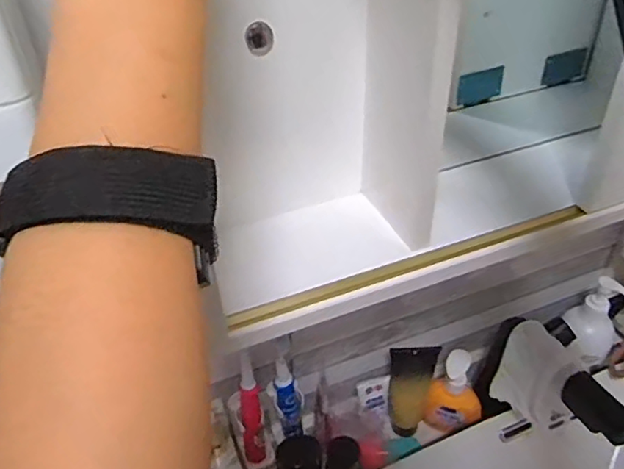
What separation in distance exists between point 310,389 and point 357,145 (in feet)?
1.109

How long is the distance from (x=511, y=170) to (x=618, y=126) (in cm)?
11.1

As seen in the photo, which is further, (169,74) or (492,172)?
(492,172)

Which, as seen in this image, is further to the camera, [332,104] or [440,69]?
[332,104]

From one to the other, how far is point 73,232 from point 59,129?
3.6cm

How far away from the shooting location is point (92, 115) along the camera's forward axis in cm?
17.5

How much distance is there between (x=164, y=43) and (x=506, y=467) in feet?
2.514

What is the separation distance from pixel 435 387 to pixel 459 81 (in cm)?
37.0

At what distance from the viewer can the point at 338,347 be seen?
696 mm

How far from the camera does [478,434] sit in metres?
0.794

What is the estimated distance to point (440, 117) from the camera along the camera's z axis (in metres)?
0.396

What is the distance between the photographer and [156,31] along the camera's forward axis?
186 mm

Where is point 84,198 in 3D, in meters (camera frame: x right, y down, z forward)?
(-0.064, -0.010, 0.162)

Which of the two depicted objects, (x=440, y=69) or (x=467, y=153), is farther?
(x=467, y=153)

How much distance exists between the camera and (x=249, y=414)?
63.4 cm

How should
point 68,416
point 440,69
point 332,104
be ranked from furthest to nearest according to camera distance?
point 332,104, point 440,69, point 68,416

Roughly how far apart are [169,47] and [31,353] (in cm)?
10.2

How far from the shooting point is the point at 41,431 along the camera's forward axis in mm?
141

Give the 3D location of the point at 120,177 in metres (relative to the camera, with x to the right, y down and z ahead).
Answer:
(-0.055, -0.016, 0.166)

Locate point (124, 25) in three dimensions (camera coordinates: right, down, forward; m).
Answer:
(-0.060, -0.067, 0.186)

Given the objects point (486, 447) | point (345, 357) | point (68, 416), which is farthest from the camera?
point (486, 447)

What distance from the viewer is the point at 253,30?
15.95 inches

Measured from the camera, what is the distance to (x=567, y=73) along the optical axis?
0.679 metres
